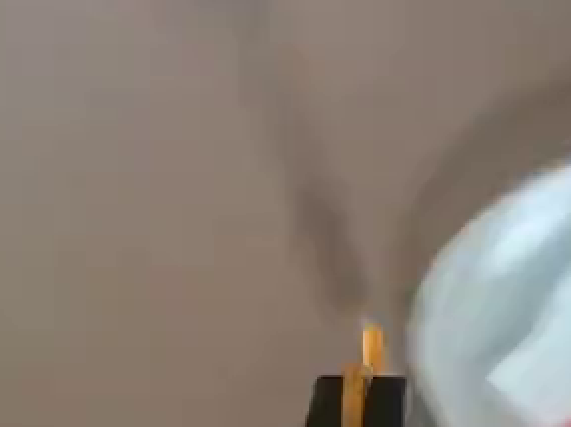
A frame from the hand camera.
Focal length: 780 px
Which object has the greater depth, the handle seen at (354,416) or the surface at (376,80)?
the surface at (376,80)
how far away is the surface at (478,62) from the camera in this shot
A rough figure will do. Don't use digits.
twenty-one centimetres
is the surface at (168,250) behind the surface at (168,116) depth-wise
yes
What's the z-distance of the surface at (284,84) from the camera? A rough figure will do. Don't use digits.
twenty-three centimetres
